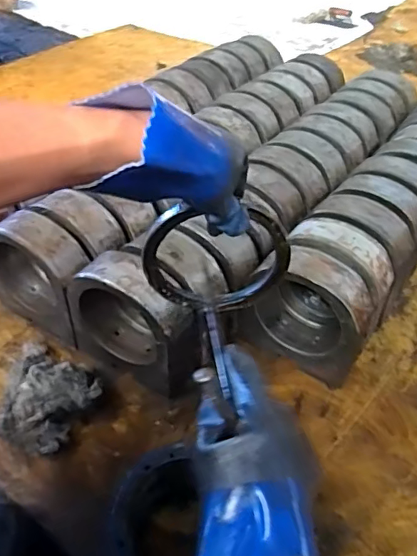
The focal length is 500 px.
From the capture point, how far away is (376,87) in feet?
4.936

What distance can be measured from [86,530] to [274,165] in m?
0.837

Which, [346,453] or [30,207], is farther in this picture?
[30,207]

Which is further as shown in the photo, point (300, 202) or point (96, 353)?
point (300, 202)

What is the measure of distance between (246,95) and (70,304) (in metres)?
0.831

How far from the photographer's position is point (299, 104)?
4.833 feet

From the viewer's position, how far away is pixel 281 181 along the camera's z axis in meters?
1.129

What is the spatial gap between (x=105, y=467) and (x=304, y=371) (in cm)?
42.7

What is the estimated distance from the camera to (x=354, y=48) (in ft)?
8.360

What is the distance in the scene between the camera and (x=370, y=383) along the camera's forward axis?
3.347 ft

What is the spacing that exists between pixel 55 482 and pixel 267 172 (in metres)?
0.757

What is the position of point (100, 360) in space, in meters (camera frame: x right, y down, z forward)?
(-0.221, 0.168, 1.031)

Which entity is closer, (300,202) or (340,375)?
(340,375)

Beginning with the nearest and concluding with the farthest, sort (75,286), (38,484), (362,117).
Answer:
1. (38,484)
2. (75,286)
3. (362,117)

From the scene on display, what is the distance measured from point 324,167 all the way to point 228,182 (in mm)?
836

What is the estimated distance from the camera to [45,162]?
0.334 metres

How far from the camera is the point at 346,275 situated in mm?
893

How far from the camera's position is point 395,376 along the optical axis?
3.396 feet

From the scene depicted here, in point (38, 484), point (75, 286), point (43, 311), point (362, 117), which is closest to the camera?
point (38, 484)

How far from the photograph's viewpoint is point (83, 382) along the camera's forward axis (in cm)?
93.8

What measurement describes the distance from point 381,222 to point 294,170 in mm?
256

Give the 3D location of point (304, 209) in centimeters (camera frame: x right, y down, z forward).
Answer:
(21.7, -15.7, 114.5)

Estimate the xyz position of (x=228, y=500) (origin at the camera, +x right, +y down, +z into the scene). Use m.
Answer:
(0.013, 0.146, 0.332)
